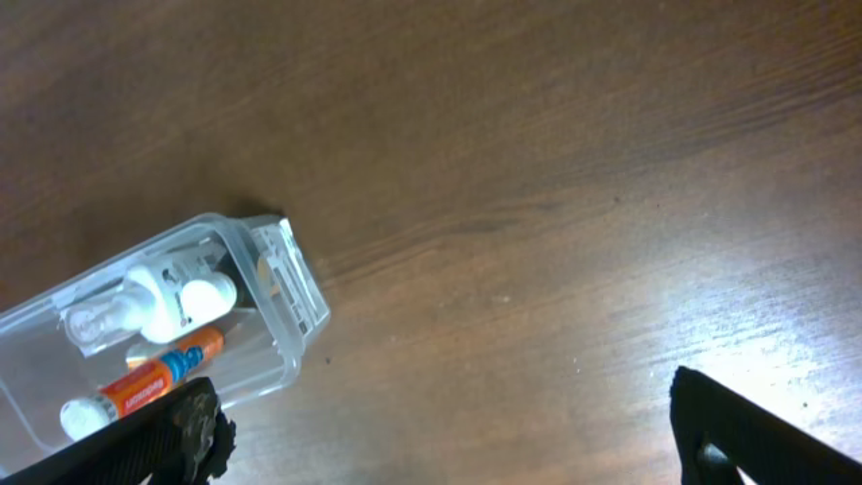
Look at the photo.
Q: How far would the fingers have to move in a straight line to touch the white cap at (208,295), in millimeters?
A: 239 mm
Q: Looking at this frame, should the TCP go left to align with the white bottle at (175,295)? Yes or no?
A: yes
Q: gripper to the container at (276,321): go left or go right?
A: left
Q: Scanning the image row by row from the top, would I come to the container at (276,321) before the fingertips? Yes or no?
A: yes
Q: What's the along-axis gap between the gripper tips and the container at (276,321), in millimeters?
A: 181 mm
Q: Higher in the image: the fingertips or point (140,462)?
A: the fingertips
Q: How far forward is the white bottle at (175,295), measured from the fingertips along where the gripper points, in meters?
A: 0.20 m
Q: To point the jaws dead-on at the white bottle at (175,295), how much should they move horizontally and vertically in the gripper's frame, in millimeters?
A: left by 183 mm, then down by 95 mm
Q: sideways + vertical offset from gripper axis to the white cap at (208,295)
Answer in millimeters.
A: left by 145 mm, then down by 80 mm
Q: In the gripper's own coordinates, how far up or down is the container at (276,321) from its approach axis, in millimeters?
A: down by 106 mm
